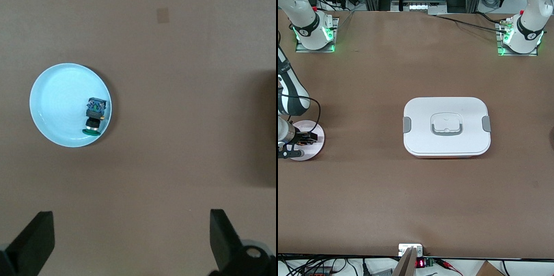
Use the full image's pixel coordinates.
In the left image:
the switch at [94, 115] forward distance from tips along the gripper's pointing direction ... 39.8cm
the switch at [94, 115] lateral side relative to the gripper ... left
